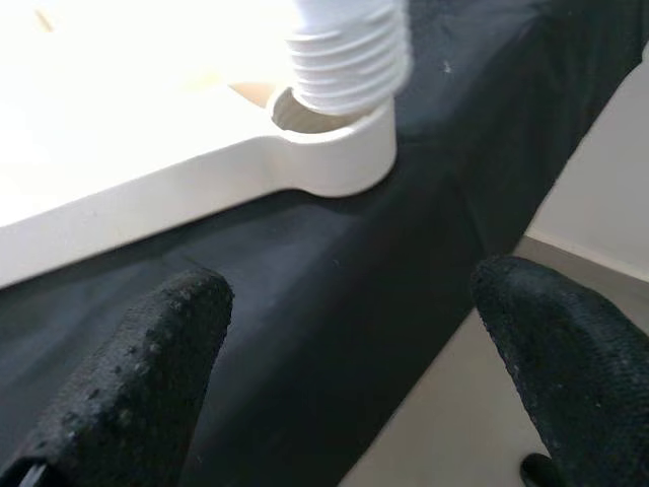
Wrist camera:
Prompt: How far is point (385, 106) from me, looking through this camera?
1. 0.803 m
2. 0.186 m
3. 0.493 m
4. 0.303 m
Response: 2

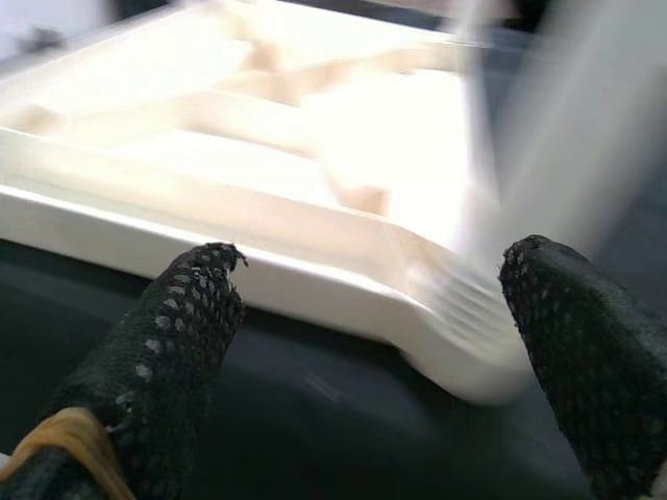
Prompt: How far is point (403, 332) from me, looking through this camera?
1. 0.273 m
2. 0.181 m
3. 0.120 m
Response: 2

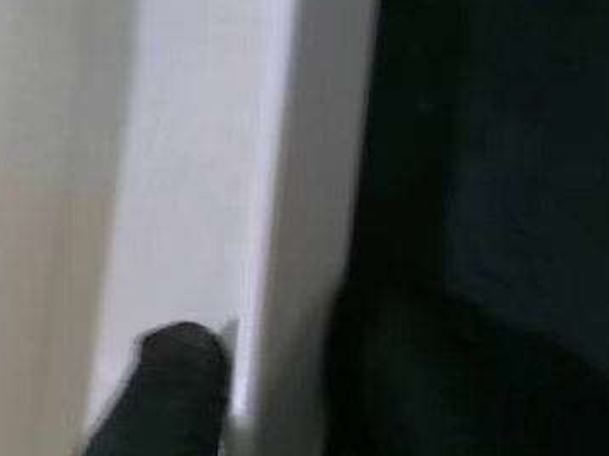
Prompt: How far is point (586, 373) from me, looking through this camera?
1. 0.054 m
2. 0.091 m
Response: 2

